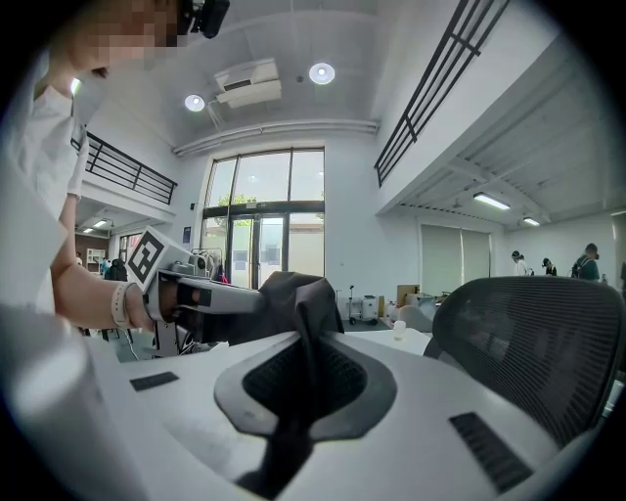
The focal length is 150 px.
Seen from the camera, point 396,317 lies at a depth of 2.34 m.
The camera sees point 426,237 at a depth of 3.07 m.
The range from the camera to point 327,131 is 3.18 m.
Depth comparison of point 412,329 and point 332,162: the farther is point 332,162.
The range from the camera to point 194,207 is 3.26 m.
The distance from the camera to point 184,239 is 3.23 m.
